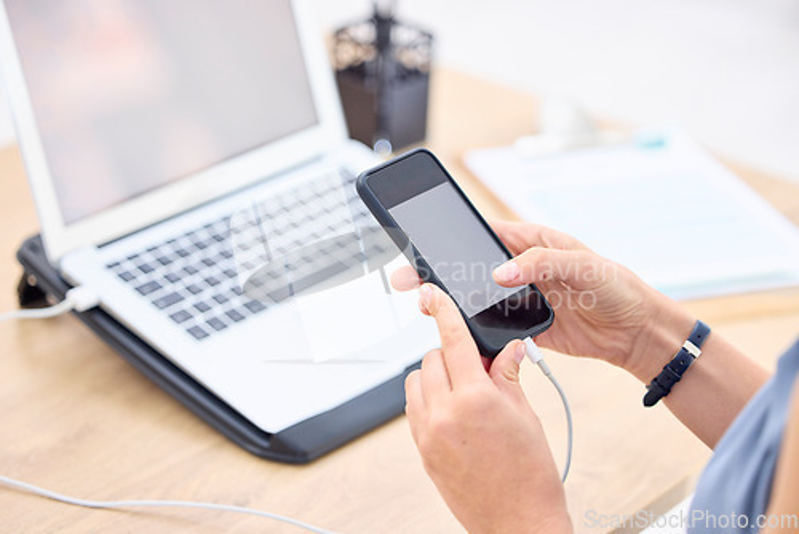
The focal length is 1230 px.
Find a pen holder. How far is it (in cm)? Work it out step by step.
Position in the image: (384, 80)
Edges: (376, 7), (390, 151)
Size in the image = √((390 − 376)² + (151 − 7)²) = 145 px
Actual size ≈ 13.6 cm
Depth = focal length × actual size / size in the image = 1230 × 13.6 / 145 = 115.4 cm
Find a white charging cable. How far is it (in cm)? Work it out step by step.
Position in the image: (547, 373)
Edges: (531, 338), (564, 482)
Size in the image = √((564 − 531)² + (482 − 338)²) = 148 px
Actual size ≈ 9.6 cm
Depth = focal length × actual size / size in the image = 1230 × 9.6 / 148 = 79.8 cm
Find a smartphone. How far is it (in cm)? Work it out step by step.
Position in the image: (453, 247)
Edges: (384, 163), (526, 336)
Size in the image = √((526 − 384)² + (336 − 163)²) = 224 px
Actual size ≈ 14.8 cm
Depth = focal length × actual size / size in the image = 1230 × 14.8 / 224 = 81.3 cm
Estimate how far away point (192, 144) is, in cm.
96.4
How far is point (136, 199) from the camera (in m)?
0.94
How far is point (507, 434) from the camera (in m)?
0.72
